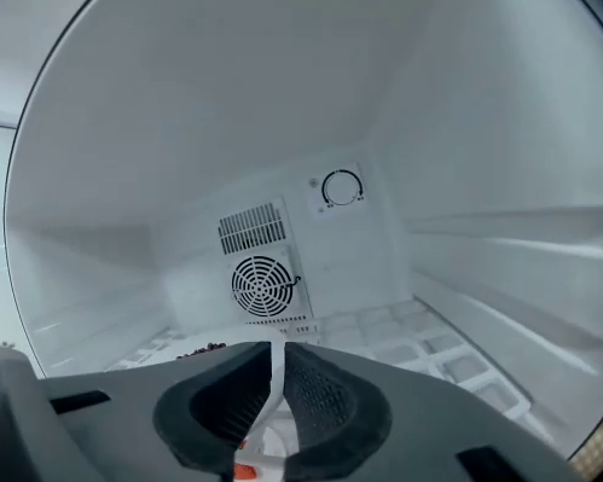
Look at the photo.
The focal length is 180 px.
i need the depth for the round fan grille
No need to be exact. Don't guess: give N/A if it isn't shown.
0.21m.
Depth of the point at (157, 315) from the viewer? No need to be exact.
0.22m.
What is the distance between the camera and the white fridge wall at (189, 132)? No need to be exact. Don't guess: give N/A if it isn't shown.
0.10m.
